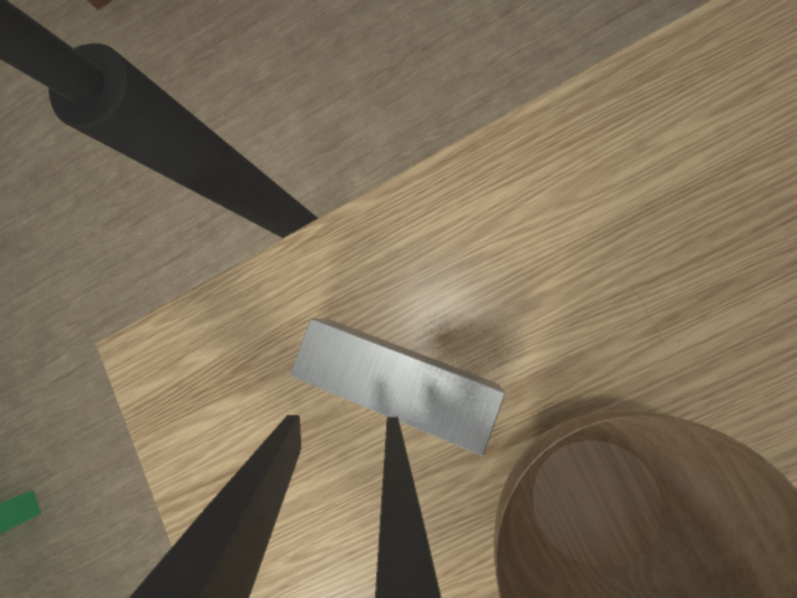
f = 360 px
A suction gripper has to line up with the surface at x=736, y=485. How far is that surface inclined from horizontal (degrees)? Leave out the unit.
67
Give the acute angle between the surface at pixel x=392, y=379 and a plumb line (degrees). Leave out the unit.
90
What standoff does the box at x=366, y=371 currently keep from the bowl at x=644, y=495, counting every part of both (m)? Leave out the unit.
0.020
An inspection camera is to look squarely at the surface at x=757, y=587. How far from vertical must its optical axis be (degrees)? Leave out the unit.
67
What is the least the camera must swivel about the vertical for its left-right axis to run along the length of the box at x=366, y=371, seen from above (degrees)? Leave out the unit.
20
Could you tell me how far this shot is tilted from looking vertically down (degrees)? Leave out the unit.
9
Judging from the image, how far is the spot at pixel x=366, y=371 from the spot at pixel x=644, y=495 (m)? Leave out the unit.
0.233
